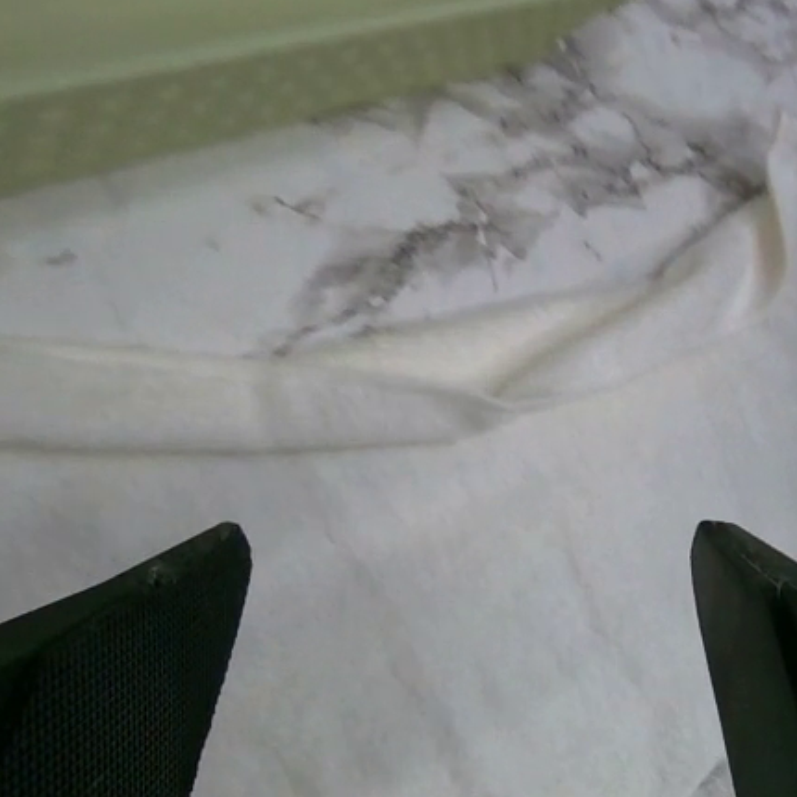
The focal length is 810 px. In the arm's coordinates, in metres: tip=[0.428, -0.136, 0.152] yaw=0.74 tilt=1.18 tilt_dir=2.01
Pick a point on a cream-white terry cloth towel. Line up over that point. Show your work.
Cream-white terry cloth towel: pixel (464, 727)
Spot straight below the gripper: (228, 568)
Offset right in the image ~ 0.091 m
Offset up in the image ~ -0.056 m
Image right, in the arm's axes = (cos(yaw), sin(yaw)) = (cos(0.74), sin(0.74)) = (0.738, 0.674)
Image up, in the arm's axes = (-sin(yaw), cos(yaw)) = (-0.674, 0.738)
Move = offset right * image right + offset up * image up = 0.091 * (0.738, 0.674) + (-0.056) * (-0.674, 0.738) = (0.105, 0.020) m
New position = tip + move = (0.428, -0.136) + (0.105, 0.020) = (0.533, -0.116) m
Distance to move = sqrt(0.105**2 + 0.020**2) = 0.107 m
Lined up before moving (within 0.02 m)? 0.107 >= 0.02, so no
